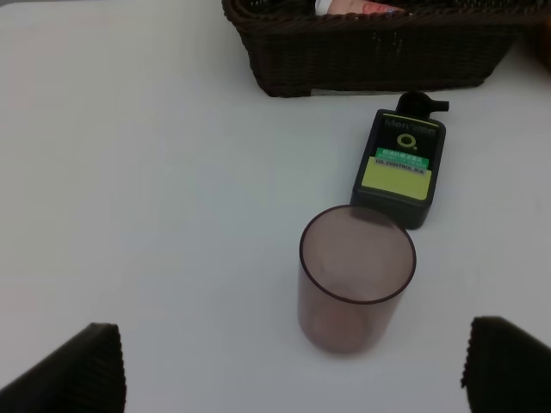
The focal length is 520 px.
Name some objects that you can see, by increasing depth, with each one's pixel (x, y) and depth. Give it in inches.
1. translucent brown cup: [357, 263], 14.5 in
2. black pump bottle: [398, 173], 16.9 in
3. dark brown wicker basket: [432, 45], 19.1 in

